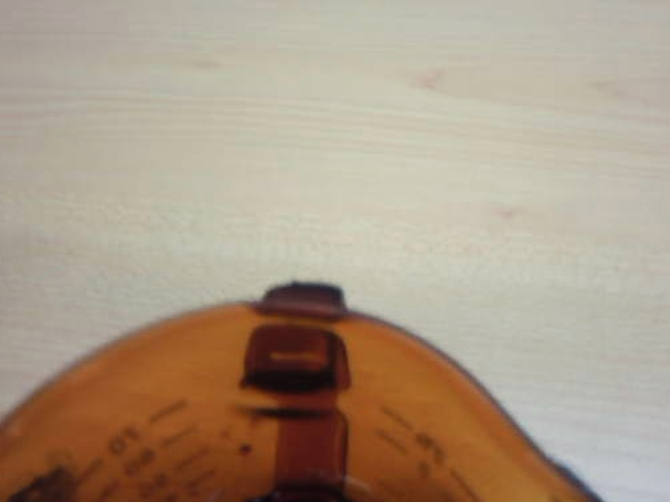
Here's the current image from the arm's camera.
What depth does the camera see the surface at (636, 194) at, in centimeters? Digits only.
18.6

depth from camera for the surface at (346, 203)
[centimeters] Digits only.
18.8

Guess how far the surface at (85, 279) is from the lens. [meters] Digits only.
0.169

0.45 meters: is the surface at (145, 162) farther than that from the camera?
No.

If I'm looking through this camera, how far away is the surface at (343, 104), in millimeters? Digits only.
231

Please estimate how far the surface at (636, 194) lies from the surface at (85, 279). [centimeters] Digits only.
16.5

